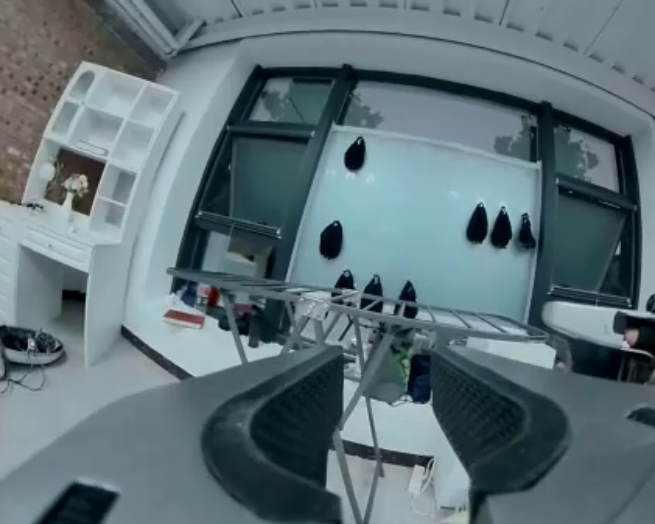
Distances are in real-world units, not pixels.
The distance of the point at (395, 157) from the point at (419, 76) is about 76 centimeters.
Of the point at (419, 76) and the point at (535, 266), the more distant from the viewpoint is the point at (419, 76).
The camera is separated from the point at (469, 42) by 97 centimeters.
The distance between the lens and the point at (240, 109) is 191 centimeters.
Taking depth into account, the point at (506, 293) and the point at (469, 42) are 176 centimeters apart.
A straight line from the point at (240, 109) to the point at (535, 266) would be 271 centimeters long.
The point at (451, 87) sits 134 centimeters from the camera.
